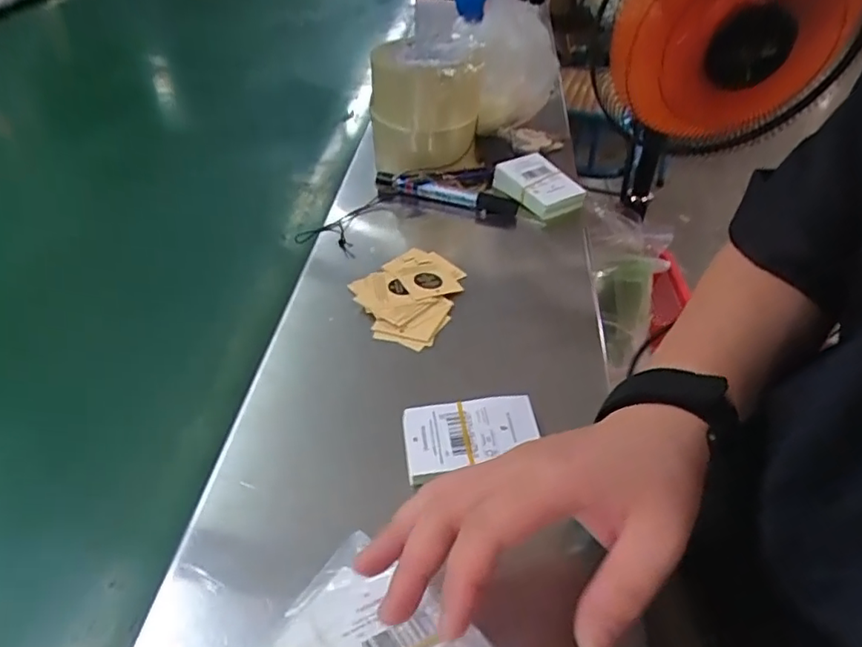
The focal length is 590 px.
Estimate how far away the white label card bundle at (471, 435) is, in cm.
35.2
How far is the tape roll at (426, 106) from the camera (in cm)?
59.2
